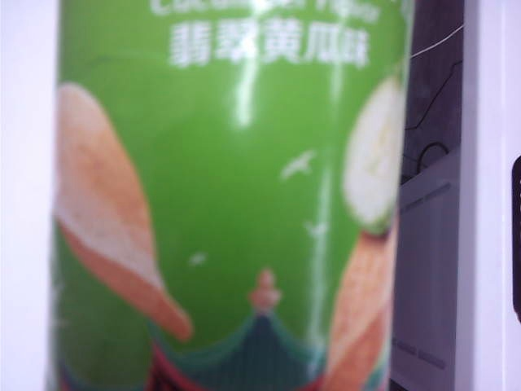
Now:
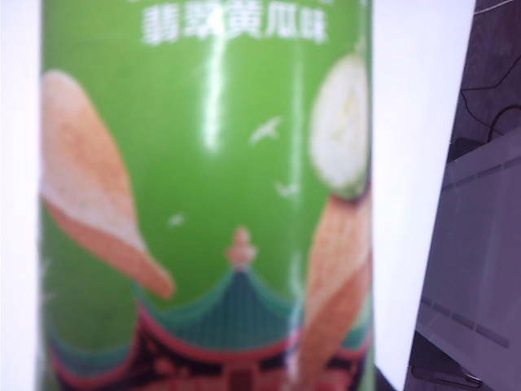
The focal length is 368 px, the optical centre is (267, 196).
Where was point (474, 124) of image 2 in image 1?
[406, 160]
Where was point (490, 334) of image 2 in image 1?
[430, 357]
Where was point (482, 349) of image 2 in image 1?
[425, 374]
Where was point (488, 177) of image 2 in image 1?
[414, 209]
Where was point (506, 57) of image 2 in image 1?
[427, 99]
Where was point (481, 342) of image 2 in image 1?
[423, 366]
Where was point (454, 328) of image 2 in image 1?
[400, 356]
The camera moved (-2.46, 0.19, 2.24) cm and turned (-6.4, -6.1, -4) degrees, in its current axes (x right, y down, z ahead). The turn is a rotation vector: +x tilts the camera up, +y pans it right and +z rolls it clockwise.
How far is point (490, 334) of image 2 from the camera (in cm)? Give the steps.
In image 1: (430, 357)
Lens distortion: small
Without the rotation = (430, 357) rotated by (6.4, 6.1, 4) degrees = (460, 329)
Disparity in x = 460 - 490 = -30 px
Pixels from centre = 460 - 267 = 193 px
Depth = (focal length * move right - pixels from centre * move ahead) / disparity = (368 * (-2.46) - 193 * 2.24) / (-30) = (-905.28 - 432.32) / (-30) = -1337.6 / (-30) = 44.6 cm
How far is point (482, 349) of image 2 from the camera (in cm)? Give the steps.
In image 1: (425, 374)
Lens distortion: small
Without the rotation = (425, 374) rotated by (6.4, 6.1, 4) degrees = (453, 345)
Disparity in x = 453 - 482 = -29 px
Pixels from centre = 453 - 267 = 186 px
Depth = (focal length * move right - pixels from centre * move ahead) / disparity = (368 * (-2.46) - 186 * 2.24) / (-29) = (-905.28 - 416.64) / (-29) = -1321.92 / (-29) = 45.6 cm
